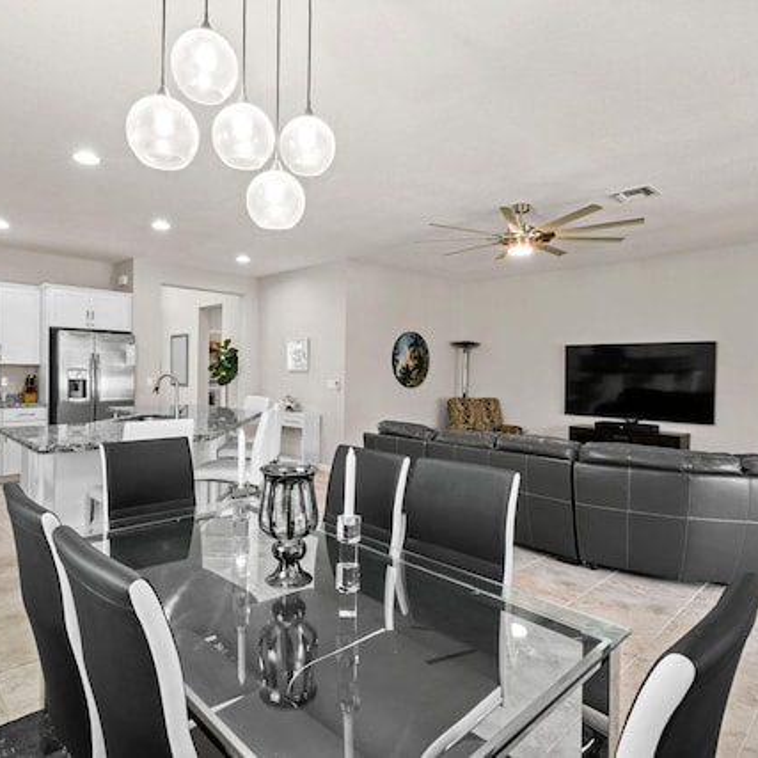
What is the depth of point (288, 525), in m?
1.600
